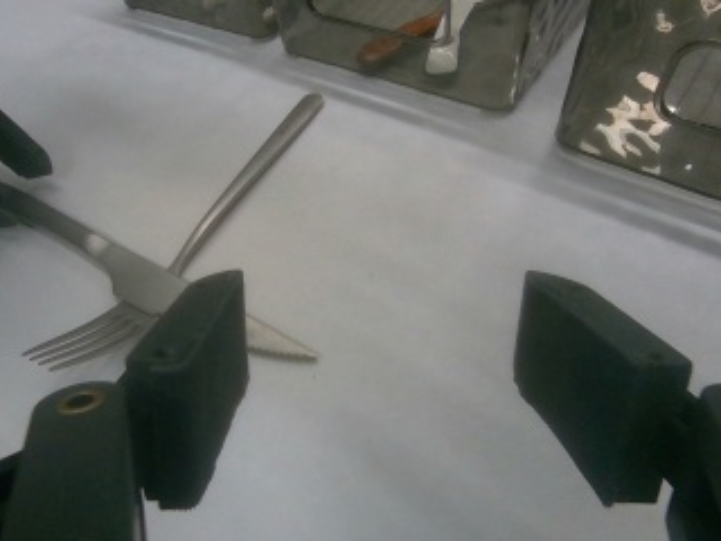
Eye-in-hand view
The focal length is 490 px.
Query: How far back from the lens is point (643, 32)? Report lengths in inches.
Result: 6.8 inches.
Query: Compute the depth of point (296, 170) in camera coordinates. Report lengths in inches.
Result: 9.6 inches.
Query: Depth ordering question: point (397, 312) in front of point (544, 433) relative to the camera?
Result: No.
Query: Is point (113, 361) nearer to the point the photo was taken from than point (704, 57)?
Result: No.
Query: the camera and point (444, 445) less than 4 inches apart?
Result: No.
